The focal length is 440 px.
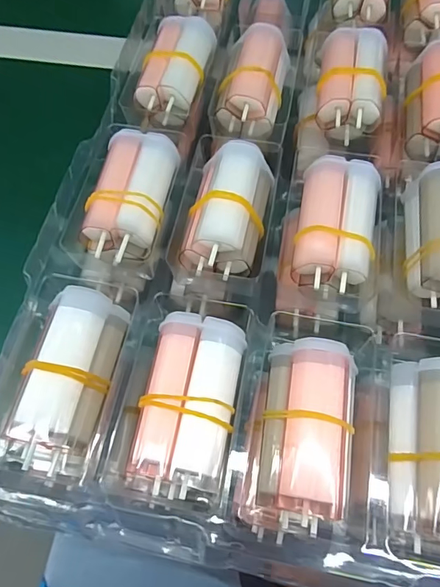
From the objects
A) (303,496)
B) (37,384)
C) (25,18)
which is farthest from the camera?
(25,18)

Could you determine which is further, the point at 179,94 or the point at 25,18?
the point at 25,18

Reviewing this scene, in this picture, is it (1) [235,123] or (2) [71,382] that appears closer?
(2) [71,382]

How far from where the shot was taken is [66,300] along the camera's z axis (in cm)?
19.3

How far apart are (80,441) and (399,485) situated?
125 mm

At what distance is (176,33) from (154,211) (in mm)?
130

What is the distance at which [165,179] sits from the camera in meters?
0.232

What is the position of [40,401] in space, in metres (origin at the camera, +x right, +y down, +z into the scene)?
(-0.071, 0.043, 0.177)

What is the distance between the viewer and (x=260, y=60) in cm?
25.5

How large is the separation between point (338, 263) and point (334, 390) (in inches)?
2.25

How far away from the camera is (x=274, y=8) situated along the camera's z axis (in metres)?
0.340

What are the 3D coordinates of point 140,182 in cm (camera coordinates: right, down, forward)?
(-4.0, -5.5, 22.2)

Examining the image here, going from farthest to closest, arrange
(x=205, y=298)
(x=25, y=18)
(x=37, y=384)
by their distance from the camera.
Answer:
(x=25, y=18)
(x=205, y=298)
(x=37, y=384)

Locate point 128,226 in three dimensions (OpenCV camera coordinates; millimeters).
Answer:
(-43, -32, 210)

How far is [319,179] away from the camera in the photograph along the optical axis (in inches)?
8.67

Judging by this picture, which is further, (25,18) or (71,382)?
(25,18)

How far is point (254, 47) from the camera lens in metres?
0.261

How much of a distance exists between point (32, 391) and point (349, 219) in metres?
0.156

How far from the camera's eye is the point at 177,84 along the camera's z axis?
0.255 m

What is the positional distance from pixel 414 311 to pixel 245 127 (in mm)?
141

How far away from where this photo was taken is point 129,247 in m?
0.220

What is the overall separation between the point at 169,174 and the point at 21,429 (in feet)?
0.461

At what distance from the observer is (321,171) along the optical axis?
22.1 centimetres
